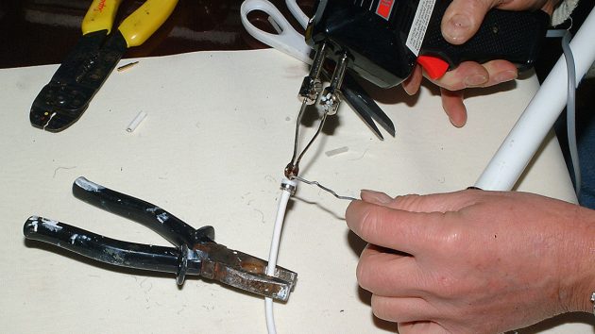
Q: Camera distance of the black tool handle at (102, 246)?
a) 22.4 inches
b) 33.3 inches
A: a)
Q: Tell me how far into the scene the electrical cable at (569, 102) sits, measured from the camera.
a) 53.4 inches
b) 25.2 inches
A: b)
Q: Range to the paint-splattered pliers at (161, 257)?
a) 37.9 inches
b) 7.9 inches
c) 22.5 inches
d) 13.3 inches
A: c)
Q: what is distance of the metal soldering element at (313, 96) to the camera
a) 23.1 inches
b) 14.6 inches
A: a)
